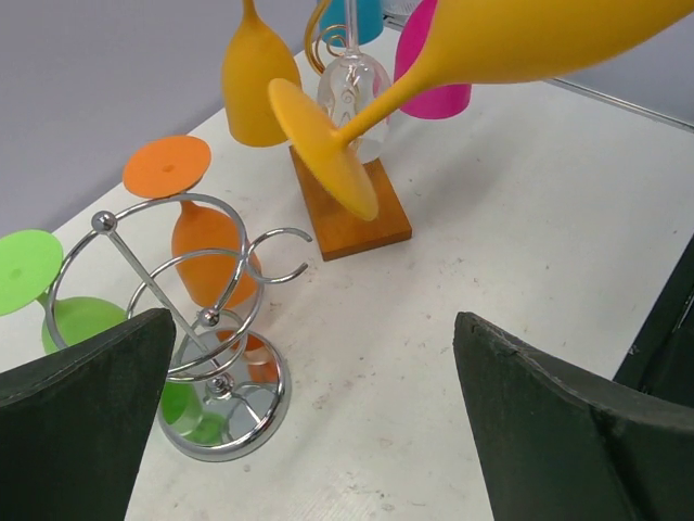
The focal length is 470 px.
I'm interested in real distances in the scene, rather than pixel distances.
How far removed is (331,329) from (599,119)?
1.741 ft

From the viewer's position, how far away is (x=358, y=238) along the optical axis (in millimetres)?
603

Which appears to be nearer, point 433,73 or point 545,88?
point 433,73

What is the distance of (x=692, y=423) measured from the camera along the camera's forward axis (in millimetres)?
63

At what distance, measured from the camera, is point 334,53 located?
50.0 centimetres

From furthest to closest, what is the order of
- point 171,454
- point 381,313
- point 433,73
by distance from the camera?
1. point 381,313
2. point 171,454
3. point 433,73

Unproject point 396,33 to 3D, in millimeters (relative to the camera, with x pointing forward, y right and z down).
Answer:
(904, 94, -434)

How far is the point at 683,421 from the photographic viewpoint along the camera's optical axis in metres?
0.07

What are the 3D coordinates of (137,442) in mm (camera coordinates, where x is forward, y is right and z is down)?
(120, -55, 48)

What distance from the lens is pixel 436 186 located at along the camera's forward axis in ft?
2.21

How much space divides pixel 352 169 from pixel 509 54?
2.92 inches

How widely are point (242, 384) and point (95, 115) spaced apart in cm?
44.1

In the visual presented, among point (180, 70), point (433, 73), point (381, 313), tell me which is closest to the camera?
point (433, 73)

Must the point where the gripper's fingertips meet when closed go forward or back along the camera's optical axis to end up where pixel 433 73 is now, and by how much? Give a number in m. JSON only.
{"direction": "forward", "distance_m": 0.043}

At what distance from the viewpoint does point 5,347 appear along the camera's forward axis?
0.56 metres

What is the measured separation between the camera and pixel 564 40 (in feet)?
0.54

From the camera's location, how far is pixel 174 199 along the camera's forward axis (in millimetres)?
368

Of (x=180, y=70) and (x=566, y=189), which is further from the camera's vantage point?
(x=180, y=70)

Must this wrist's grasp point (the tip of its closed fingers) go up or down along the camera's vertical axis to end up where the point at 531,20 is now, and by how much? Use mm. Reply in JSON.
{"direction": "up", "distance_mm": 101}

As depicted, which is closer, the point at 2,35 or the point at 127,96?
the point at 2,35

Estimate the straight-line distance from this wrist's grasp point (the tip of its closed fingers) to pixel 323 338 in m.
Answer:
0.41

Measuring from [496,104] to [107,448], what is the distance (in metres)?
0.78

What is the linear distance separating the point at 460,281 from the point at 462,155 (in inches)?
8.70

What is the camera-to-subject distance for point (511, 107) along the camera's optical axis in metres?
0.76

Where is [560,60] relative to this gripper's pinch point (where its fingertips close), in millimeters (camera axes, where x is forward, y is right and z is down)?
(24, 88, -91)

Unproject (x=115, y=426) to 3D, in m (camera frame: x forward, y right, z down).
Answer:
(0.107, -0.055, 0.039)

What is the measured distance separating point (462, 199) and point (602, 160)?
0.22m
